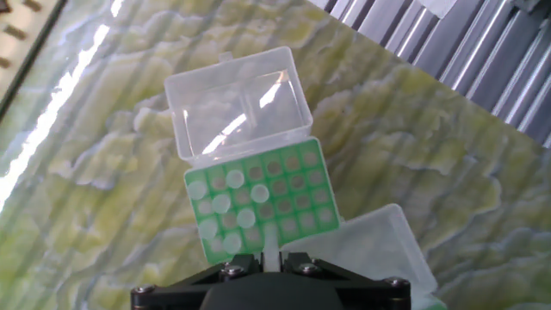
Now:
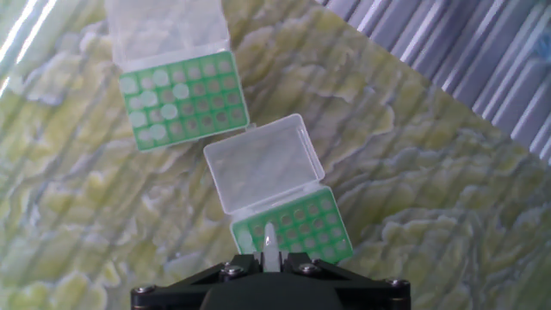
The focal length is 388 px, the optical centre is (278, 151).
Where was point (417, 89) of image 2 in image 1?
[528, 156]
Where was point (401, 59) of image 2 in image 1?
[506, 121]
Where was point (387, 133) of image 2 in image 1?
[494, 210]
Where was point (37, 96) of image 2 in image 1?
[87, 181]
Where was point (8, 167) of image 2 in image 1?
[56, 259]
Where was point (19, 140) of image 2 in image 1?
[67, 230]
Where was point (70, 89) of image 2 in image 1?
[123, 172]
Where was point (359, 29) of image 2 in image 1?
[453, 88]
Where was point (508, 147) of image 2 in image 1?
out of view
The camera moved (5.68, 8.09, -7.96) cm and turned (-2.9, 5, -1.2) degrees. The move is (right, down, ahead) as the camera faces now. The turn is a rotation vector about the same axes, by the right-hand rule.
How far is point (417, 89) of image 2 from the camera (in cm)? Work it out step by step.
Match in image 1: (528, 156)
Lens distortion: small
With the camera's turn undone = (528, 156) rotated by (2.9, -5, 1.2) degrees = (483, 141)
Parallax in x = 483 - 417 = 66 px
Pixels from centre = 483 - 278 = 205 px
Depth = (focal length × move right - pixels from centre × move ahead) / parallax = (388 × 5.68 - 205 × (-7.96)) / 66 = (2203.84 - (-1631.8)) / 66 = 3835.64 / 66 = 58.1 cm
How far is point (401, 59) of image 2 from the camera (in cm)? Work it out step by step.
Match in image 1: (506, 121)
Lens distortion: small
With the camera's turn undone = (506, 121) rotated by (2.9, -5, 1.2) degrees = (464, 107)
Parallax in x = 464 - 401 = 63 px
Pixels from centre = 464 - 278 = 186 px
Depth = (focal length × move right - pixels from centre × move ahead) / parallax = (388 × 5.68 - 186 × (-7.96)) / 63 = (2203.84 - (-1480.56)) / 63 = 3684.4 / 63 = 58.5 cm
